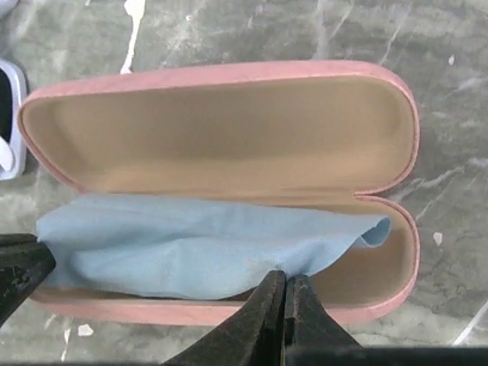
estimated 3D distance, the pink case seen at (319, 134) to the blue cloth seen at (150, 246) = 8 cm
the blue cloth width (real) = 4 cm
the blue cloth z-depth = 17 cm
